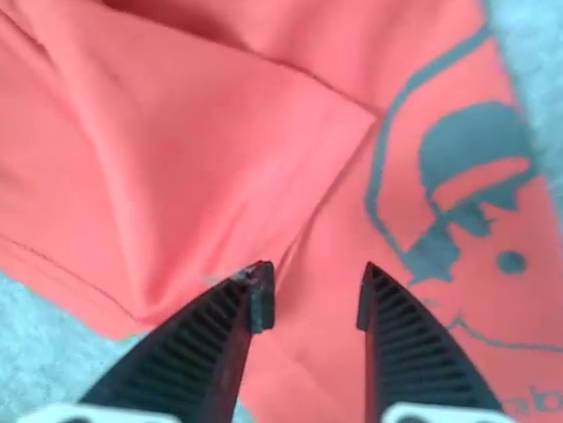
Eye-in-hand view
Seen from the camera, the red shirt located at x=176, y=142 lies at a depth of 0.158 m.
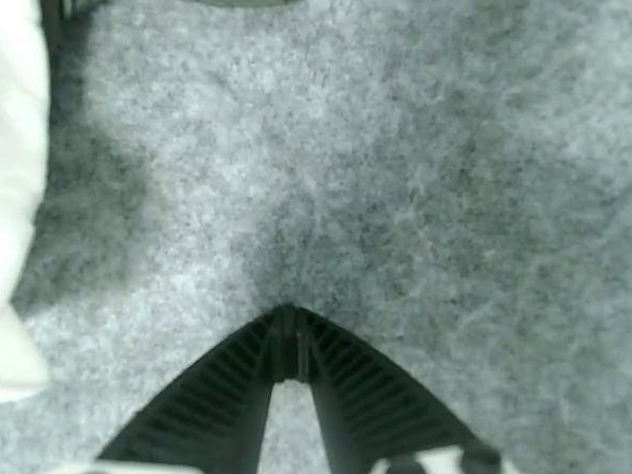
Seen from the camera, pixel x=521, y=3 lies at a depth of 0.104 m.
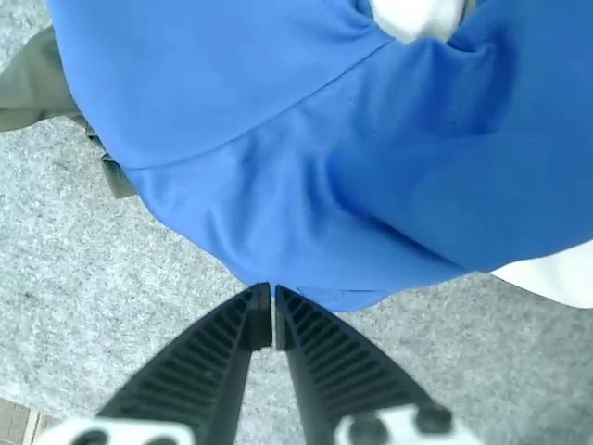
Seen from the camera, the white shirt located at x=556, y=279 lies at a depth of 0.184 m.
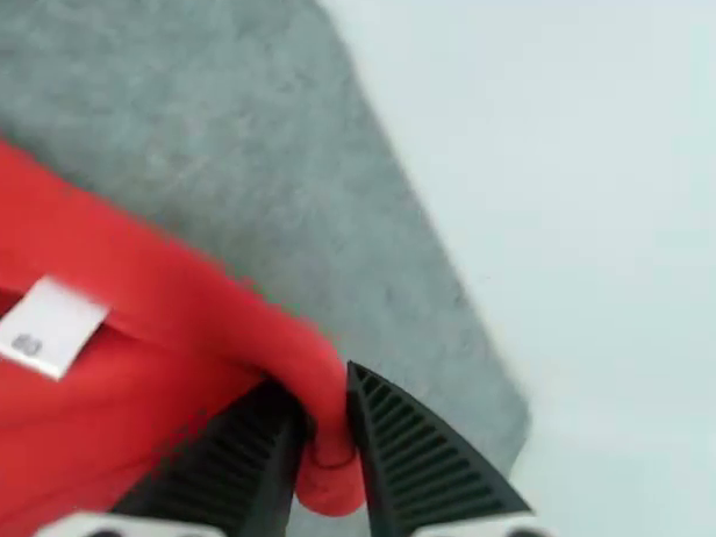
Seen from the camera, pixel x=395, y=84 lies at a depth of 0.358 m.
